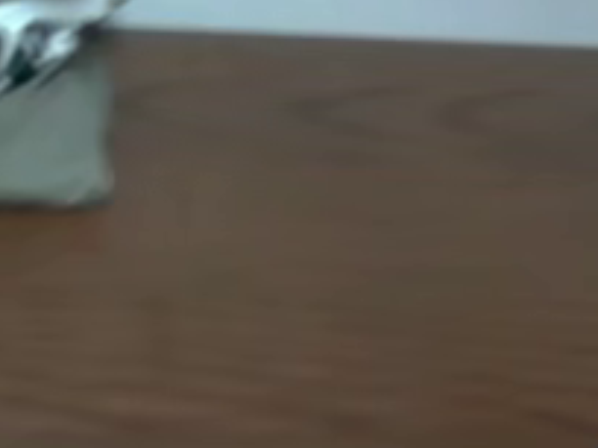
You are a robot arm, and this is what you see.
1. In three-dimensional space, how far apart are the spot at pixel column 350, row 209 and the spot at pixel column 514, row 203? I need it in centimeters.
Roughly 9.3 centimeters in a straight line.
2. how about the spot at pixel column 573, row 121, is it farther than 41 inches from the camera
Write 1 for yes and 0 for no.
0
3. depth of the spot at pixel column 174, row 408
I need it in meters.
Approximately 0.381 meters.
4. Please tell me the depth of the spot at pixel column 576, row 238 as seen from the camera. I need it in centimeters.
I'd say 52.8 centimeters.
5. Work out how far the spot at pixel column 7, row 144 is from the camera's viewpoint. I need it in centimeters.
The spot at pixel column 7, row 144 sits about 44.9 centimeters away.
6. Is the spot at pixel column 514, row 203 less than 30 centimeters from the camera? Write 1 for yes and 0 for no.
0
